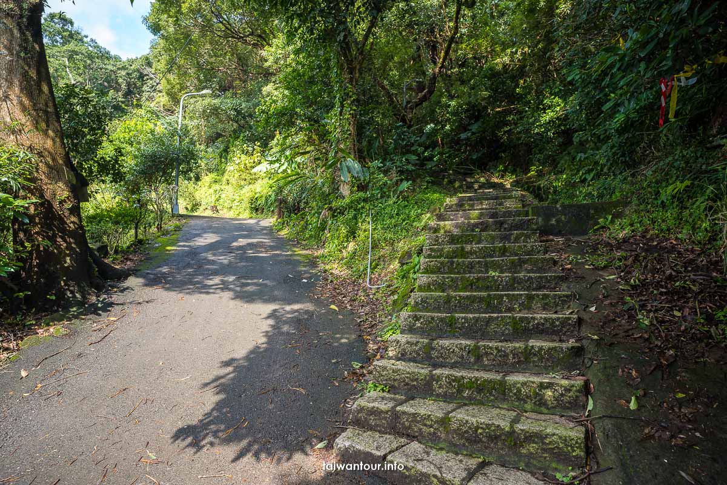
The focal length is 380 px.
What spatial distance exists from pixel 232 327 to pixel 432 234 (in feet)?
9.46

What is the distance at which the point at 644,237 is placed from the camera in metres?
3.96

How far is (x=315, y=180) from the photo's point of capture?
344 inches

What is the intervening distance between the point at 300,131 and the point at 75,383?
7681mm

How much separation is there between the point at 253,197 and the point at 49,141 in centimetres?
1522

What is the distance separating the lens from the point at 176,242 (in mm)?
9906

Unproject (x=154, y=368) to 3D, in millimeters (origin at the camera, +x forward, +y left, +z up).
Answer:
(3961, 2177, -1314)

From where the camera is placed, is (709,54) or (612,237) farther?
(612,237)

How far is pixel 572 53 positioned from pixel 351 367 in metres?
5.53

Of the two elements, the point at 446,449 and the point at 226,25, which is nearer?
the point at 446,449

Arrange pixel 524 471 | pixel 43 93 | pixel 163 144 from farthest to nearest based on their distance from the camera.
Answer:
pixel 163 144 → pixel 43 93 → pixel 524 471

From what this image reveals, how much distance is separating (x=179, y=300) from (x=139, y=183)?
10.1 metres

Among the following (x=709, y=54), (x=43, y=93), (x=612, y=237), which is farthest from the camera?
(x=43, y=93)

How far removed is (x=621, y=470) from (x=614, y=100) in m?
3.93

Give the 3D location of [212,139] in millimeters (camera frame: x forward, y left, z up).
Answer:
(26234, 10413, 7074)

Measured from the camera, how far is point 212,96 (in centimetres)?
2177

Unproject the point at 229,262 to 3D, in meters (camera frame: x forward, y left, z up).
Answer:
(8.07, 2.83, -0.43)

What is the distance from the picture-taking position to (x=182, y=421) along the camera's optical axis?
3.14 metres

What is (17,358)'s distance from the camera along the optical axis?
4.05m

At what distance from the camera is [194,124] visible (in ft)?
77.4

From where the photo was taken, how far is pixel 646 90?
4066 millimetres

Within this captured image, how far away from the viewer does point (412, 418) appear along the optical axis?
9.28ft

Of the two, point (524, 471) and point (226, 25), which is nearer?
point (524, 471)
